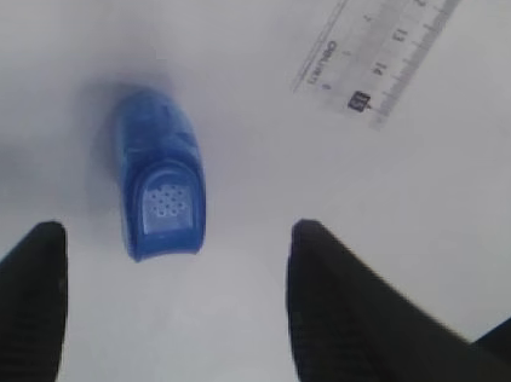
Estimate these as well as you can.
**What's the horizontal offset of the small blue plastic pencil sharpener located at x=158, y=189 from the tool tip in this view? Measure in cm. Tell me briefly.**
Just about 0.5 cm left.

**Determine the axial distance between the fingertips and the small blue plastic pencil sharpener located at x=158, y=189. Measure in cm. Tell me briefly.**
Estimated 1.4 cm.

